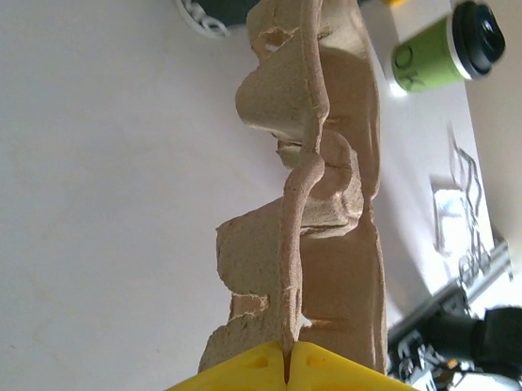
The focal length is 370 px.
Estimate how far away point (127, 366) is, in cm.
27.3
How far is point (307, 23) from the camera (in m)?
0.121
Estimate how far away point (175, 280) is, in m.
0.300
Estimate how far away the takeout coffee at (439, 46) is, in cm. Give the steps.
Real size ~ 7.8 cm
Edge pixels: (426, 26), (462, 80)
Size in pixels = sqrt((462 - 426)**2 + (80 - 26)**2) = 65 px
Depth = focal length * real size / size in pixels = 370 * 7.8 / 65 = 44.4 cm
